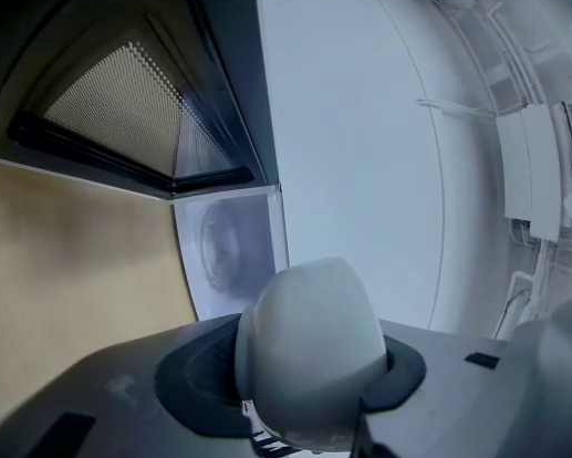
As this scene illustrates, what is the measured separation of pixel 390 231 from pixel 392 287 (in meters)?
0.374

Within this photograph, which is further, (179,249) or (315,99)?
(315,99)

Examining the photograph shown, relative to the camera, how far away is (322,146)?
2.702ft

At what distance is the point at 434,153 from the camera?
0.834 metres

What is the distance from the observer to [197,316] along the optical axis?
34.3 centimetres

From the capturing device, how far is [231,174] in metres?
0.243

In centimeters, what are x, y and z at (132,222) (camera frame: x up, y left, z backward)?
(1.0, 23.8, -20.5)

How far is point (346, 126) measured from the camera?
0.809 m

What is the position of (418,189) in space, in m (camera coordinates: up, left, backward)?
(0.247, -0.826, -0.865)

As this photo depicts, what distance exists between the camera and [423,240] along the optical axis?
90.8 cm

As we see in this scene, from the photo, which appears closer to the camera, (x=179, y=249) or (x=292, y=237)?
(x=179, y=249)

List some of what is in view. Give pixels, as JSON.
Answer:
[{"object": "bowl", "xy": [313, 352]}]

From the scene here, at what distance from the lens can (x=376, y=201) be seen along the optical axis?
86.9 cm

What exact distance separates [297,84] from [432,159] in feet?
3.175

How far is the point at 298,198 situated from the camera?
85.8 centimetres

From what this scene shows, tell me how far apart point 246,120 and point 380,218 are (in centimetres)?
96.4

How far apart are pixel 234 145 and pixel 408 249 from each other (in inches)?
45.21

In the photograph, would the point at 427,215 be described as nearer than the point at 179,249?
No
